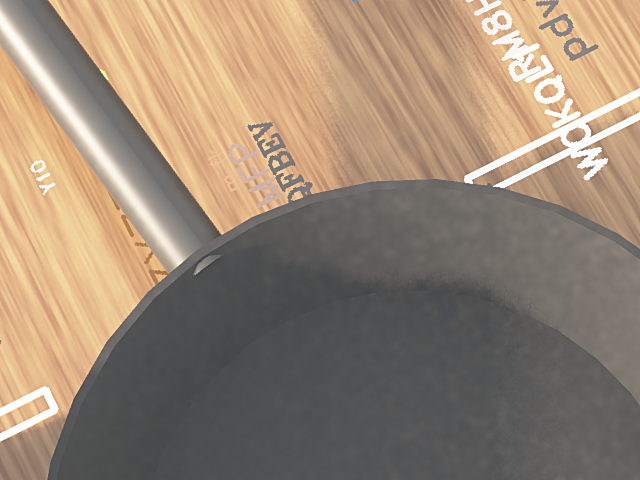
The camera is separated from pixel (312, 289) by 574 mm.
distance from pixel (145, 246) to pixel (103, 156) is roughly 54 mm
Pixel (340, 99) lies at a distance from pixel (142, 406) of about 136 mm.
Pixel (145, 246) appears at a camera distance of 591 mm.
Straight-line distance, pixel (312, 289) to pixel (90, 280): 79 mm.
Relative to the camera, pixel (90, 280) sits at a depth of 588 mm.
